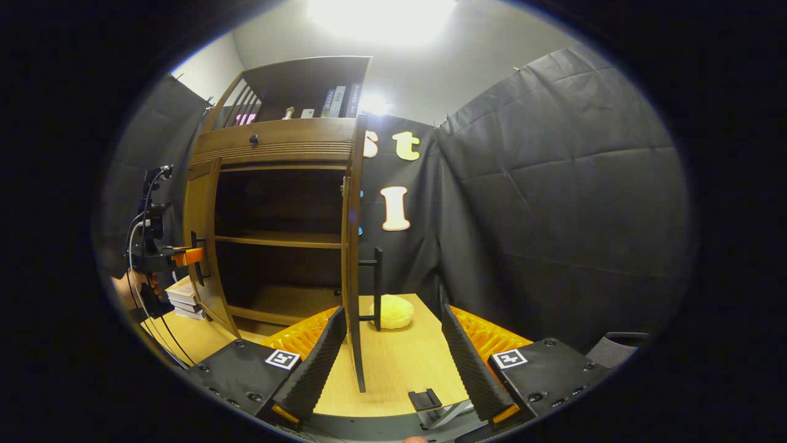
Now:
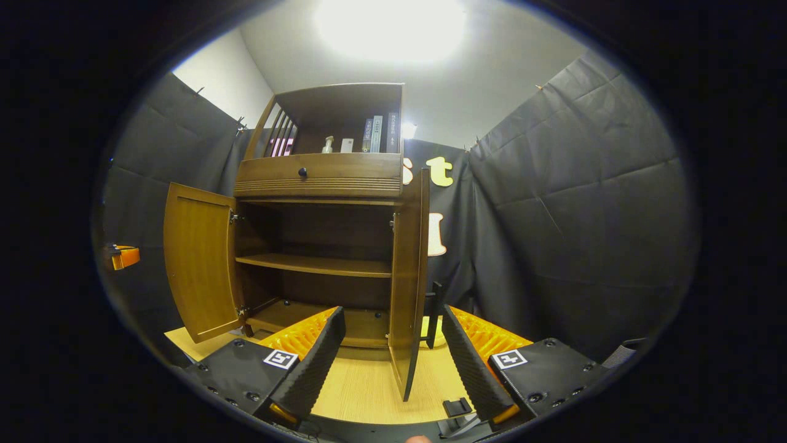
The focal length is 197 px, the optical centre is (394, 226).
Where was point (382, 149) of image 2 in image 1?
[341, 116]
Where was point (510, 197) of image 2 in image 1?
[477, 172]
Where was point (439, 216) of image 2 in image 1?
[402, 190]
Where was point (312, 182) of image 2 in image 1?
[262, 148]
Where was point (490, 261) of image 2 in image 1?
[455, 238]
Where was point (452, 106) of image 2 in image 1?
[424, 83]
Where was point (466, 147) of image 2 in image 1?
[436, 124]
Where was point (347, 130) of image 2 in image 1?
[310, 102]
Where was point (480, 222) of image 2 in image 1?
[445, 198]
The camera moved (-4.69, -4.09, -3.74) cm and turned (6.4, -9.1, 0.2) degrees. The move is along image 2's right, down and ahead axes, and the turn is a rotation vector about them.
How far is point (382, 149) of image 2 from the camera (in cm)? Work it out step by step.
In image 1: (341, 116)
Lens distortion: too large to triangulate
Estimated depth ≈ 68.5 cm
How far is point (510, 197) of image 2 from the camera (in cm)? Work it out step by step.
In image 1: (477, 172)
Lens distortion: too large to triangulate
Estimated depth ≈ 89.4 cm
